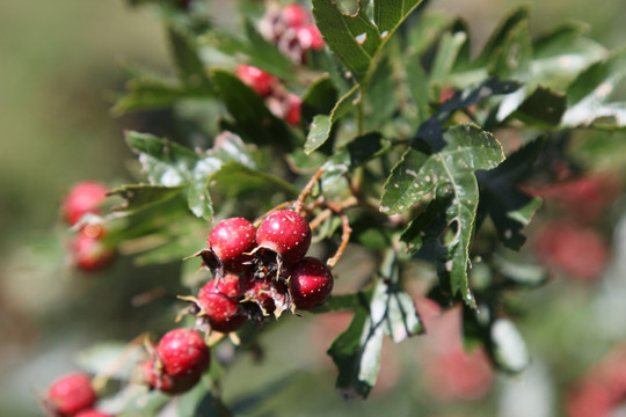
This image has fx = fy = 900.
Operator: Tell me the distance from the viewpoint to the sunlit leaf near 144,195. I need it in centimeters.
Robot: approximately 19.8 cm
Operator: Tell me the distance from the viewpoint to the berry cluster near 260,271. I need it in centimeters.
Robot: approximately 17.7 cm
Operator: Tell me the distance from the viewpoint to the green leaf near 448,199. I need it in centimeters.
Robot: approximately 18.6 cm
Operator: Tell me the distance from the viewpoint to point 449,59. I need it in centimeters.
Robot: approximately 23.7 cm
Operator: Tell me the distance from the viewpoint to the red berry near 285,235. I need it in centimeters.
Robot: approximately 17.2 cm
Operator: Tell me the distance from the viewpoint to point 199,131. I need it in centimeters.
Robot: approximately 27.6 cm
